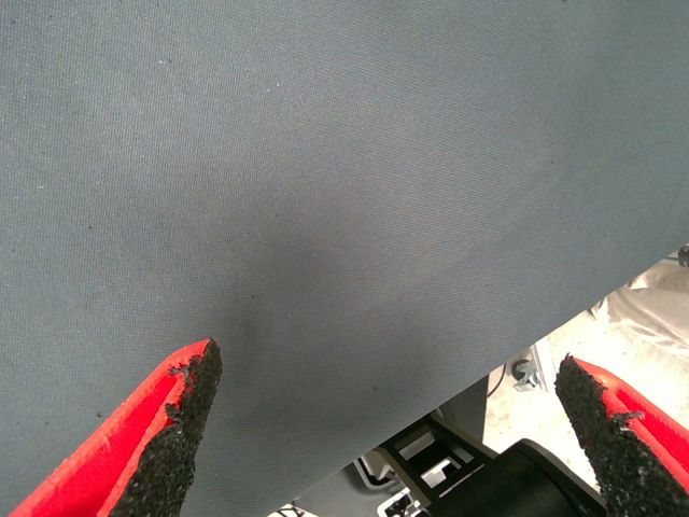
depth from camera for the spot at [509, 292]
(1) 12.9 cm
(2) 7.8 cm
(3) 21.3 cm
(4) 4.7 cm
(3)
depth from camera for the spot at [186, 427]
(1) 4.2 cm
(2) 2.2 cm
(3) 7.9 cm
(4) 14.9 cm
(3)
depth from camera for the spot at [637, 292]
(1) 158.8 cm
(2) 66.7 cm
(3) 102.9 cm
(3)
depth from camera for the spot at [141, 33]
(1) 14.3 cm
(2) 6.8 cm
(1)
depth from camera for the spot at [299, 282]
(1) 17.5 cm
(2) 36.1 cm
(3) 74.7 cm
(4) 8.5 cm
(1)
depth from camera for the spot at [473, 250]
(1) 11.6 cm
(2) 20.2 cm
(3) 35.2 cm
(2)
